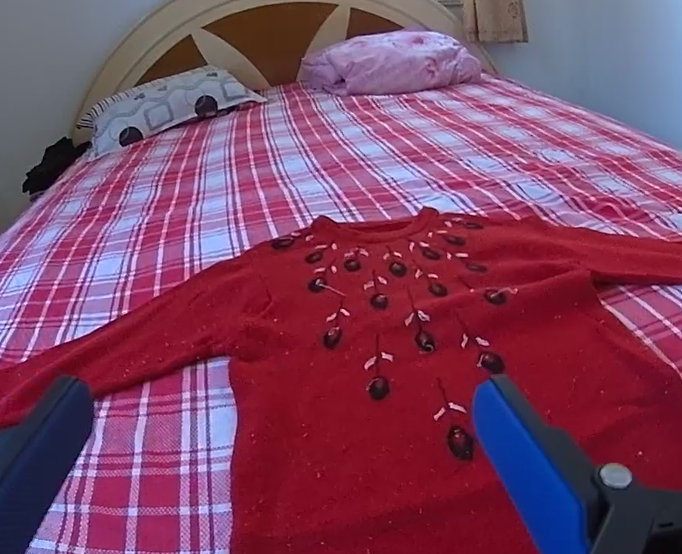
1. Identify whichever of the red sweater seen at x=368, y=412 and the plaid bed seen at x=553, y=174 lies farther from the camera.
The plaid bed lies farther out.
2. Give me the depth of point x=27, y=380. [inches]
Somewhere near 15.1 inches.
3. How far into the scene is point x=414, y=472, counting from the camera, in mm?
294 millimetres or so.
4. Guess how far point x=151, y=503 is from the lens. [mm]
Maybe 286 millimetres.
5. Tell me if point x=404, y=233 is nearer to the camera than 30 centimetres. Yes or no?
No.
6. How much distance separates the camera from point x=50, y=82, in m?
I'd estimate 1.602 metres.
